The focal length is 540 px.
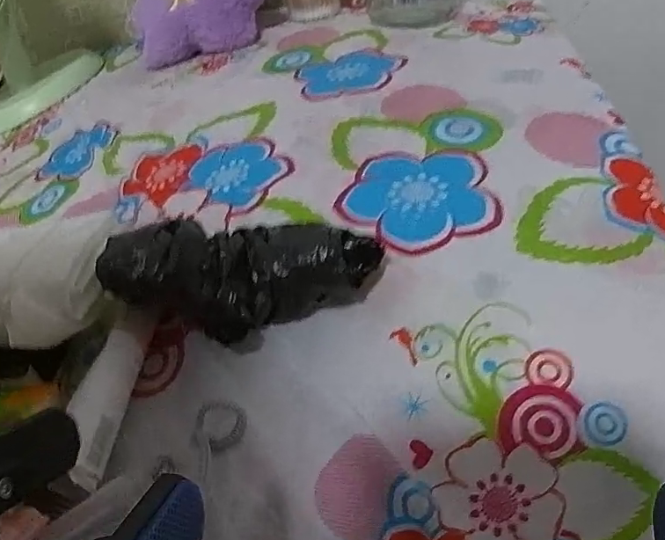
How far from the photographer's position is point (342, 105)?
0.349 meters

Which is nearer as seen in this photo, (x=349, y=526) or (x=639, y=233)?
(x=349, y=526)

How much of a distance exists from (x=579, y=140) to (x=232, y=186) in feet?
0.645

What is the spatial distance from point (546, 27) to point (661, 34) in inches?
9.71

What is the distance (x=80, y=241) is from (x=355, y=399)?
5.12 inches

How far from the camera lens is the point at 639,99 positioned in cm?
59.6

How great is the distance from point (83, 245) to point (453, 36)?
0.349 meters

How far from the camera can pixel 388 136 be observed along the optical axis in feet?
1.015

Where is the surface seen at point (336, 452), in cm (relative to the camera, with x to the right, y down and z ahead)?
(0.0, 5.9, 17.0)

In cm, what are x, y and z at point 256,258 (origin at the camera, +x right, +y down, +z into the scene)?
(-2.9, -0.5, 20.7)

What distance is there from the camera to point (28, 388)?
189mm

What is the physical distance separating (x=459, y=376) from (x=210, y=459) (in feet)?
0.302

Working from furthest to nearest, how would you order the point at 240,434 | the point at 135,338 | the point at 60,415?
1. the point at 135,338
2. the point at 240,434
3. the point at 60,415

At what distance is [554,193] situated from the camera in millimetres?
247

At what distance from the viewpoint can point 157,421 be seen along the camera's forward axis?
0.635ft

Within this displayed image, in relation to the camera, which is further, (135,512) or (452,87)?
(452,87)

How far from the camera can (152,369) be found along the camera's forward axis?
213mm

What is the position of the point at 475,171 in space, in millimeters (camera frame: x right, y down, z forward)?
(72, -51, 270)

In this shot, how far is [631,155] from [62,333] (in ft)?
0.954

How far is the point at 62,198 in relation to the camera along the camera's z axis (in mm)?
344

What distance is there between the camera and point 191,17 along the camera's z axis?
1.522 ft

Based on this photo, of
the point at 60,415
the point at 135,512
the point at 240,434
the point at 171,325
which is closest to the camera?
the point at 135,512
